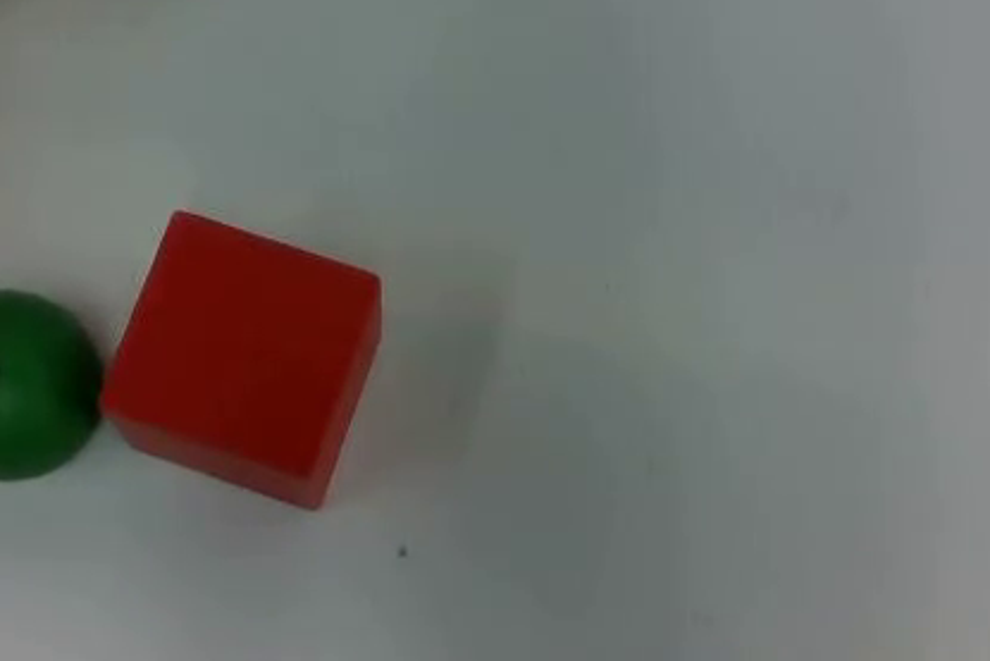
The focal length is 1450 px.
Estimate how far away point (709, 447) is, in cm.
36.3
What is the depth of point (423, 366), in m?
0.368
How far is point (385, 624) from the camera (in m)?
0.352
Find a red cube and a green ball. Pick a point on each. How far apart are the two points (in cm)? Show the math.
Red cube: at (244, 359), depth ≈ 31.7 cm
Green ball: at (5, 378), depth ≈ 32.5 cm
Difference in the image plane ≈ 5.4 cm
Depth difference = 32.5 − 31.7 = 0.8 cm
Total distance = √(difference in the image plane² + depth difference²) = √(5.4² + 0.8²) = 5.5 cm
